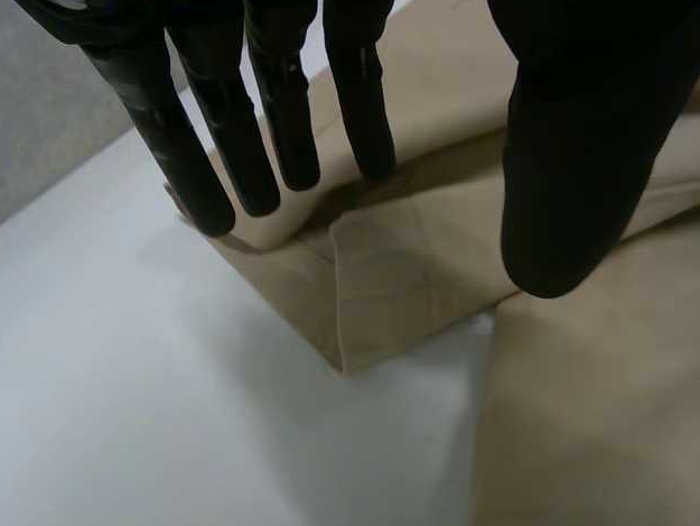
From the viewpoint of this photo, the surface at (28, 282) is 38.3 centimeters away.
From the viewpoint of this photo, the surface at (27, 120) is 49.8 centimeters away.
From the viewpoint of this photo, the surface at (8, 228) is 48.7 centimeters away.
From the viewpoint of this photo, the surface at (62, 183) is 52.2 centimeters away.
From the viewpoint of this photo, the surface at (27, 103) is 49.4 centimeters away.
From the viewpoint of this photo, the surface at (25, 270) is 40.2 centimeters away.
